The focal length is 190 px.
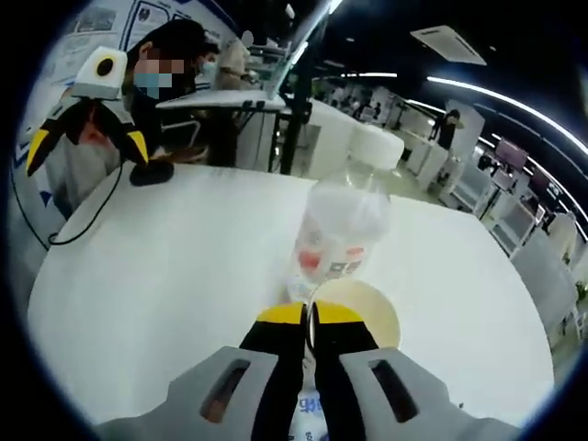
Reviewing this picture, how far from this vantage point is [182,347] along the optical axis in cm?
11.7

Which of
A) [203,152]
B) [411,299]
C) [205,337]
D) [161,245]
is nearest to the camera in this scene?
[205,337]

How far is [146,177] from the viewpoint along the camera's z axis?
0.273 m

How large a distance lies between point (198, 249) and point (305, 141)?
1691 millimetres

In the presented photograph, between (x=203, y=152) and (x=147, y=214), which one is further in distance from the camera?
(x=203, y=152)

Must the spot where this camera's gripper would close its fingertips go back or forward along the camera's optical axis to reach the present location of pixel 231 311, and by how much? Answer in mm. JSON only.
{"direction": "forward", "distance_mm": 36}

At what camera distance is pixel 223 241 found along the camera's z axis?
0.760 ft

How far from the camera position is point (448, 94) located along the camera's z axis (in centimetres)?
318.1

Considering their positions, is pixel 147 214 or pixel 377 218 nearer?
pixel 377 218

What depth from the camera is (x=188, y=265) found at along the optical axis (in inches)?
7.44

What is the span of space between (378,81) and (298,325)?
556.0 centimetres

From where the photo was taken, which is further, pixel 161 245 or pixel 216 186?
pixel 216 186

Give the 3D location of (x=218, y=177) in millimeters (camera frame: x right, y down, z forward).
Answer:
(-168, -72, 346)

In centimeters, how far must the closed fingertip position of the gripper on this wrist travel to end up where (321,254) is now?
2.8

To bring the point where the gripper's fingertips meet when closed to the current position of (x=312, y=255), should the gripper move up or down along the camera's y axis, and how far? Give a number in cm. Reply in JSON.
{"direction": "up", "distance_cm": 2.7}

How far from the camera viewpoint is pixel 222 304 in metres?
0.166

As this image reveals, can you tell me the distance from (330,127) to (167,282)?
5.648ft

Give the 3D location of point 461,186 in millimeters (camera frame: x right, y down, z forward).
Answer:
(2005, -367, 1866)

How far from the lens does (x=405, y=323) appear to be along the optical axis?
0.188 metres

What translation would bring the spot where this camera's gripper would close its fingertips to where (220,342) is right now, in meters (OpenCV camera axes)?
(-0.087, 0.059, 0.007)

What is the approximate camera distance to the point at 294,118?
18.53 inches

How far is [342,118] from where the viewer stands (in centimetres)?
158.9

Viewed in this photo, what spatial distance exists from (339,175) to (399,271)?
0.712 feet

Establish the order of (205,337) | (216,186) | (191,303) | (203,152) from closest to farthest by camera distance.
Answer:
(205,337) → (191,303) → (216,186) → (203,152)

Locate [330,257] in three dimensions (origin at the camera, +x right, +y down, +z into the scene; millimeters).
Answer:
(17, 29, 127)

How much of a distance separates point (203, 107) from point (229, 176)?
0.494ft

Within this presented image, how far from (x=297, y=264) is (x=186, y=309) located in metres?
0.122
